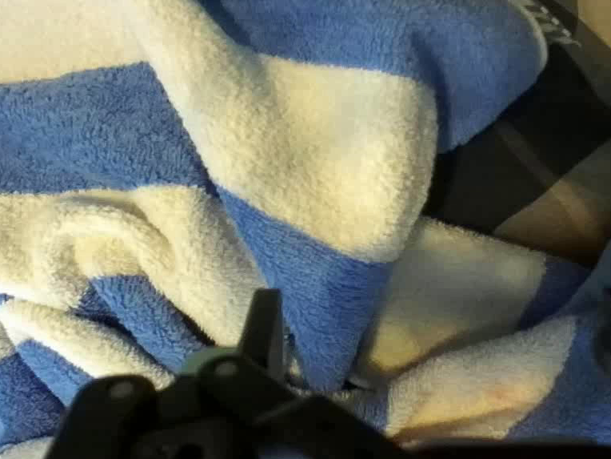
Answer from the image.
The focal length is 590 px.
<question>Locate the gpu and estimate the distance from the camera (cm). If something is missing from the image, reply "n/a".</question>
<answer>n/a</answer>
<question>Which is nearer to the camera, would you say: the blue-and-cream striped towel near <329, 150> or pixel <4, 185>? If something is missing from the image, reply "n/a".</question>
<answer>the blue-and-cream striped towel near <329, 150></answer>
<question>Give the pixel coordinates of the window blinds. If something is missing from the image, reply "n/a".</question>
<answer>n/a</answer>
